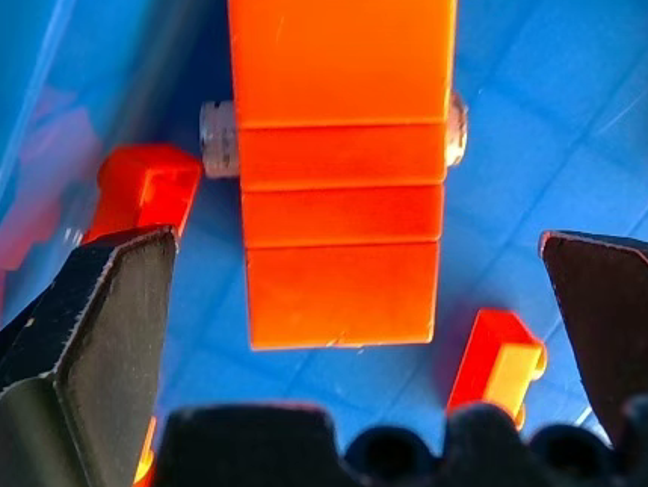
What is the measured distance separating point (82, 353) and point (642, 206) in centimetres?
13.2

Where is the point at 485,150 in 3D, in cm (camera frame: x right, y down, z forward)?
(3.6, -2.1, 13.4)

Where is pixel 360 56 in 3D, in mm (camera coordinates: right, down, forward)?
(5, -28, 89)

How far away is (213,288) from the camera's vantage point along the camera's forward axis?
139mm

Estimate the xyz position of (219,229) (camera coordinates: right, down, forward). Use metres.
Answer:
(-0.022, -0.003, 0.129)

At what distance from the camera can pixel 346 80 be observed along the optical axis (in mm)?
90

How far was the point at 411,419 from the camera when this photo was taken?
159 millimetres

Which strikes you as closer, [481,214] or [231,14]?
[231,14]

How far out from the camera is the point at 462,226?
140mm

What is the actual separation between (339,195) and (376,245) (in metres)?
0.013

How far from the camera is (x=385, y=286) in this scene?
107 millimetres

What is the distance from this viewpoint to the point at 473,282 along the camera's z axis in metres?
0.148

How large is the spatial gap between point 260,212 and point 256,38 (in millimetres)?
27

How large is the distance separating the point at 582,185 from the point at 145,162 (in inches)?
3.93

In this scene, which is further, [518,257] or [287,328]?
[518,257]

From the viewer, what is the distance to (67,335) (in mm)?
65

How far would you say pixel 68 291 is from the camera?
72mm

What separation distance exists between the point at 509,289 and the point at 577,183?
30mm

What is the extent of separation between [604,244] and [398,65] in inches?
1.62

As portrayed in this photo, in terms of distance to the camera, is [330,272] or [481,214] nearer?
[330,272]

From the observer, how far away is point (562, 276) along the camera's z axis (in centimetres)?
10.3
